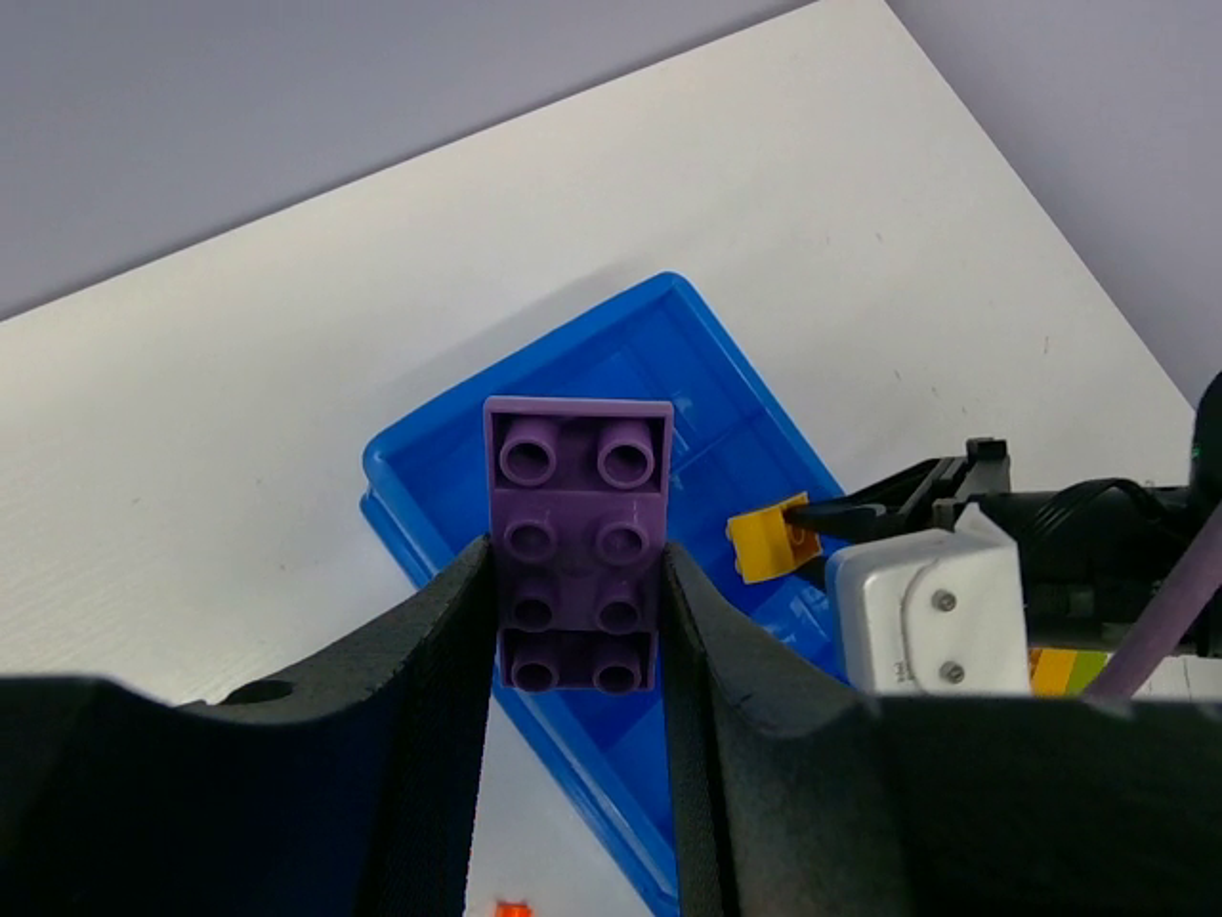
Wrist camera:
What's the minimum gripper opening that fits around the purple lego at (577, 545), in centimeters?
Looks like 3.1 centimeters.
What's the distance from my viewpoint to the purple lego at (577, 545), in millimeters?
Around 139 millimeters.
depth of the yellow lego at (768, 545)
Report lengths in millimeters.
That's 354 millimeters.
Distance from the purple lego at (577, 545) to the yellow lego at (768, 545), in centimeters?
I'd say 23.1 centimeters.
